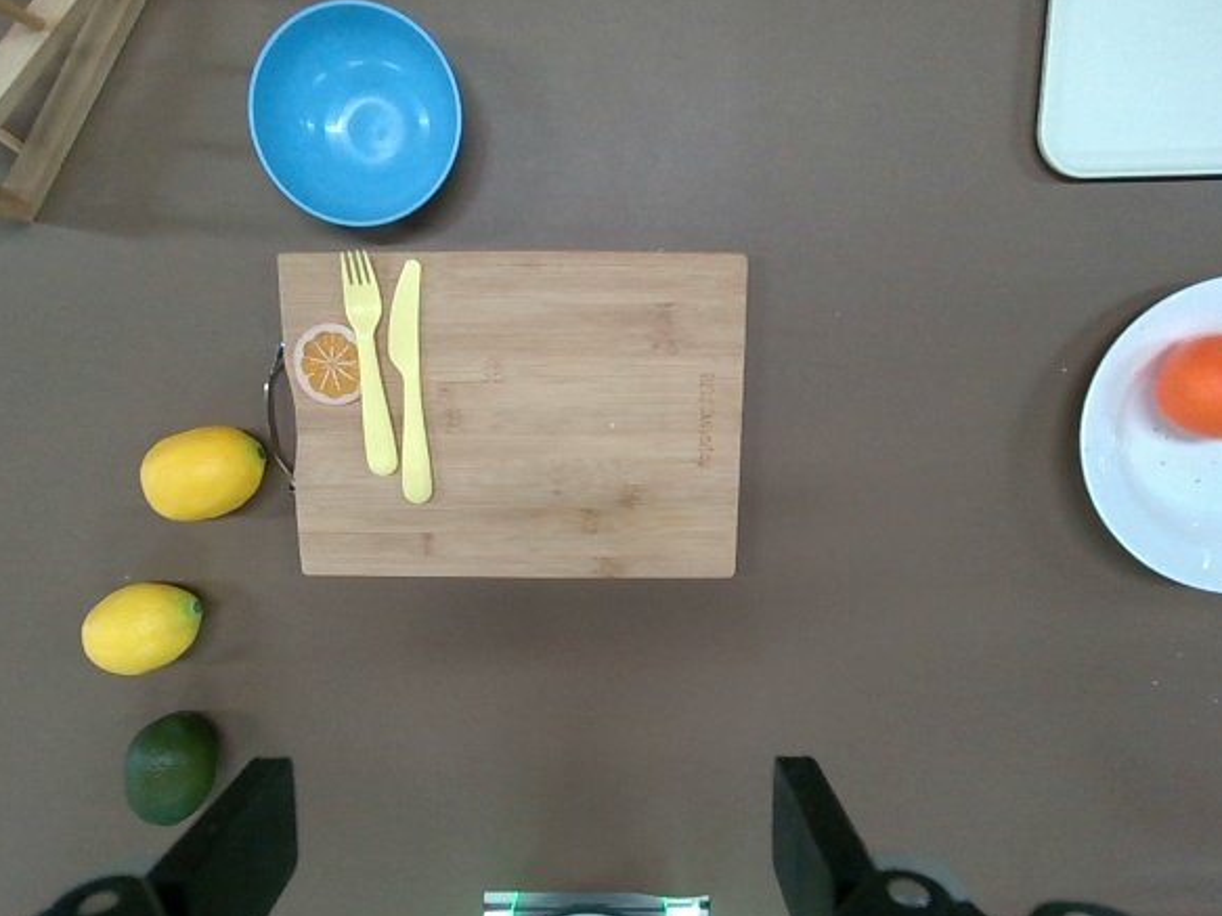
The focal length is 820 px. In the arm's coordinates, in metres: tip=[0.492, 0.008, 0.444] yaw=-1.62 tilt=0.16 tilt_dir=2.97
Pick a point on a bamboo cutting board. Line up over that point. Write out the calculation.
Bamboo cutting board: pixel (583, 374)
Going straight down, the gripper lands at: (584, 406)
Gap right in the picture ≈ 0.001 m
Gap up in the picture ≈ 0.023 m
Picture right, in the arm's axes = (cos(yaw), sin(yaw)) = (cos(-1.62), sin(-1.62)) = (-0.049, -0.999)
Picture up, in the arm's axes = (-sin(yaw), cos(yaw)) = (0.999, -0.049)
Move = gap right * picture right + gap up * picture up = 0.001 * (-0.049, -0.999) + 0.023 * (0.999, -0.049) = (0.023, -0.002) m
Target = tip + move = (0.492, 0.008) + (0.023, -0.002) = (0.515, 0.006) m
Distance to move = sqrt(0.023^2 + (-0.002)^2) = 0.023 m
Lined up before moving (within 0.02 m)? 0.023 >= 0.02, so no
